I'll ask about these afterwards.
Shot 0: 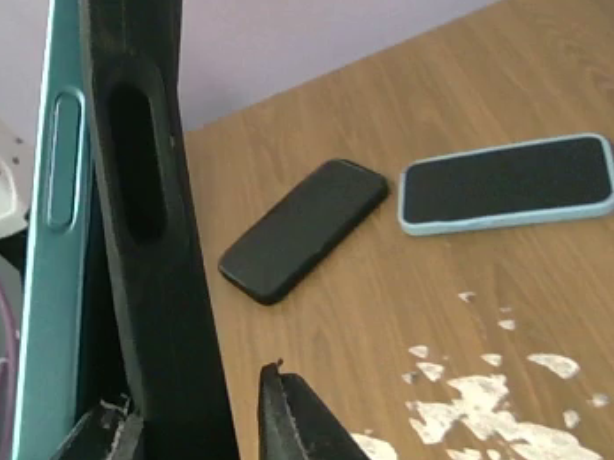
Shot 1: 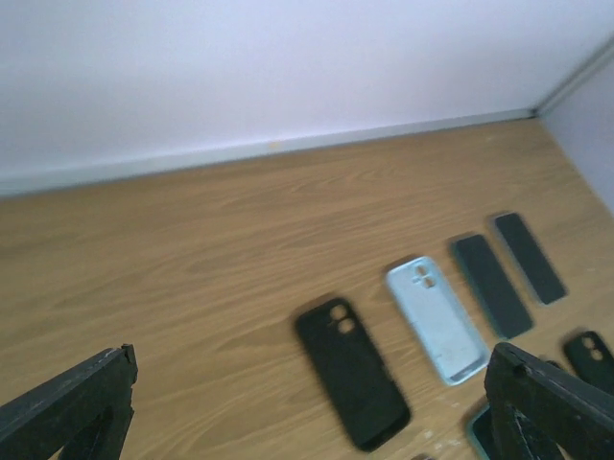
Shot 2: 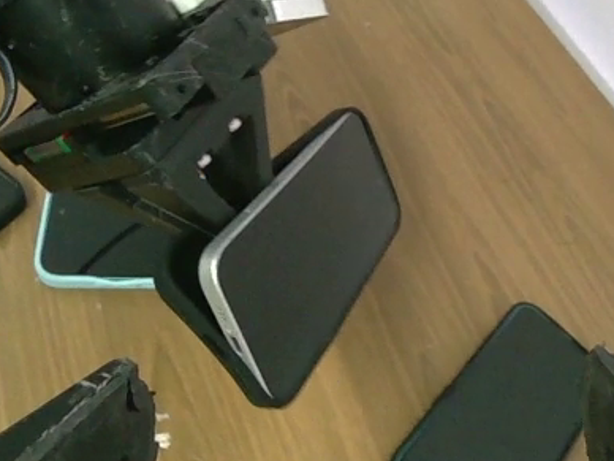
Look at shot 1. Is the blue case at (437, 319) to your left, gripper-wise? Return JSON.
{"value": false}
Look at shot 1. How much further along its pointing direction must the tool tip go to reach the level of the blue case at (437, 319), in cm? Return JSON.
{"value_cm": 30.7}
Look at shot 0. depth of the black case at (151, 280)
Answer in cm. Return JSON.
{"value_cm": 8.2}
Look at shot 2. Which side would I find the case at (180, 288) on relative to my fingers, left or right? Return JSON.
{"value": "left"}
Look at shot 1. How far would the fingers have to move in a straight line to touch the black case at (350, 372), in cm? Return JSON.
{"value_cm": 33.1}
